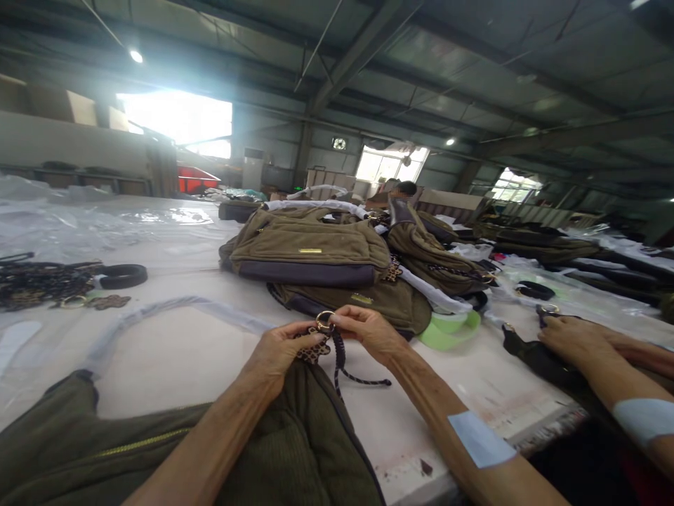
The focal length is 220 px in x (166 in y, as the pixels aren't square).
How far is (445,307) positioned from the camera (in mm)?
482

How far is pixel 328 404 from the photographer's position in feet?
0.828

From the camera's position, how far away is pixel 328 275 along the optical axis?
410 mm

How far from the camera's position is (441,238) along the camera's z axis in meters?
1.357

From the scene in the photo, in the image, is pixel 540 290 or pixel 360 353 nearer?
pixel 360 353

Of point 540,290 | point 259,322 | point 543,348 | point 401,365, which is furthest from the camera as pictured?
point 540,290

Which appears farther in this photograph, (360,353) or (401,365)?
(360,353)

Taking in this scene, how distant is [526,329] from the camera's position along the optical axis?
1.946ft

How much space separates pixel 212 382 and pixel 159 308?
21.6 cm

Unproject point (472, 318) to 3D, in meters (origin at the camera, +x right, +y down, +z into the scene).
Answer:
(0.306, 0.198, 0.540)

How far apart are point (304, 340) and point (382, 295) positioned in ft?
0.750

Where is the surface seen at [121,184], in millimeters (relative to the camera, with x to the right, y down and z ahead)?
(-1975, -826, 1804)

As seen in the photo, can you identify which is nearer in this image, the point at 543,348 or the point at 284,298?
the point at 284,298

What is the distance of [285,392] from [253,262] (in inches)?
10.35

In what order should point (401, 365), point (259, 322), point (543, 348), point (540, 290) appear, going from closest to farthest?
point (401, 365) → point (259, 322) → point (543, 348) → point (540, 290)

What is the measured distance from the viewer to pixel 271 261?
0.405 metres

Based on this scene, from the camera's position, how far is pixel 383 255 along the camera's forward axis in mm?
447

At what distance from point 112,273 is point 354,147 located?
7902 mm

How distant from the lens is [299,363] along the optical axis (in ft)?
1.006

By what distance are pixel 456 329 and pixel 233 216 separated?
1.103 meters

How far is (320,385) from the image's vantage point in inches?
10.80

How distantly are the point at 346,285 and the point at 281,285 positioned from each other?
0.409 feet

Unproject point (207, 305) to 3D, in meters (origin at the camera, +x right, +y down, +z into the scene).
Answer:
(-0.260, 0.140, 0.417)
